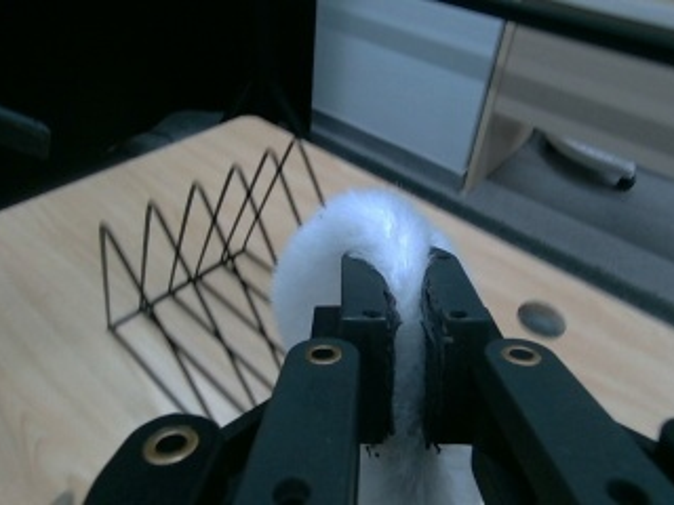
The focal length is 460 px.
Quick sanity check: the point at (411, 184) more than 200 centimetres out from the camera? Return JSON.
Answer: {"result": false}
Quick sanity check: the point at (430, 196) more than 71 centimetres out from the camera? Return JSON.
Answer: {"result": true}
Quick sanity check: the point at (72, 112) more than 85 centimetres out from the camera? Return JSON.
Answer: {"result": true}
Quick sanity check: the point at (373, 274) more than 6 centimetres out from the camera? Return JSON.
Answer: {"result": true}
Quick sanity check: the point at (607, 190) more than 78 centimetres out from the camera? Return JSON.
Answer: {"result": true}
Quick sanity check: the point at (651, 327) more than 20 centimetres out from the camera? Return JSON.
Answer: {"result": true}
